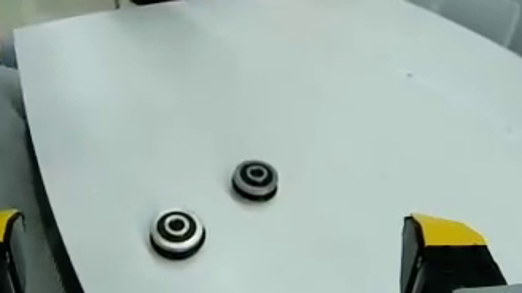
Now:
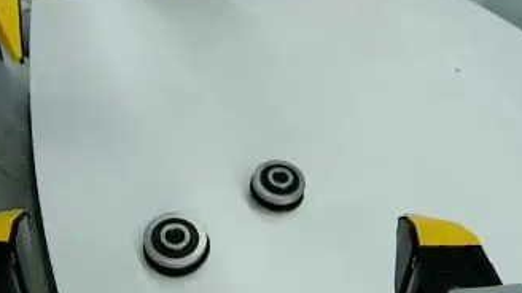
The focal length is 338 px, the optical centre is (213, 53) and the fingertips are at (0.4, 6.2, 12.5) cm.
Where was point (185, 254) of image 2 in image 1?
[185, 239]
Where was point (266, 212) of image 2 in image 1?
[247, 202]
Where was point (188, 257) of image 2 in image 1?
[188, 241]
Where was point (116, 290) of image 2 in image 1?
[130, 275]
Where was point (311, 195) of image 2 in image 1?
[284, 186]
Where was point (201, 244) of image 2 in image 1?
[198, 231]
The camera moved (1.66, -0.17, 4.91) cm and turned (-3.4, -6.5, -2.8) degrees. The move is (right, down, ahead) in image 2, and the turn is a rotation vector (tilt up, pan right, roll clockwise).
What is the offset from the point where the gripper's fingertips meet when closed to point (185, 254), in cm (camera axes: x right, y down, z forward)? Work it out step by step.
In image 1: (185, 239)
Lens distortion: too large to triangulate
Depth ≈ 18.4 cm
Right of the camera ≈ -1.8 cm
Down from the camera ≈ 12.6 cm
From the fingertips = (right, down, depth) - fingertips = (-1.8, 12.6, 18.4) - (0.4, 6.2, 12.5) = (-2.2, 6.4, 5.9) cm
Between the fingers? no
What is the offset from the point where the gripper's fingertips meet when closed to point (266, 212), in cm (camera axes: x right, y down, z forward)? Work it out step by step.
In image 1: (247, 202)
Lens distortion: noticeable, but triangulation still works here
Without the rotation = (247, 202) rotated by (3.4, 6.5, 2.8) degrees = (278, 183)
Disparity in y = 183 - 212 = -29 px
Pixels from centre = 183 - 53 = 130 px
Depth = (focal length * move down - pixels from centre * move ahead) / disparity = (338 * (-0.17) - 130 * 4.91) / (-29) = (-57.46 - 638.3) / (-29) = -695.76 / (-29) = 24.0 cm
Right of the camera ≈ 4.1 cm
Down from the camera ≈ 12.4 cm
From the fingertips = (right, down, depth) - fingertips = (4.1, 12.4, 24.0) - (0.4, 6.2, 12.5) = (3.7, 6.2, 11.5) cm
Between the fingers? no
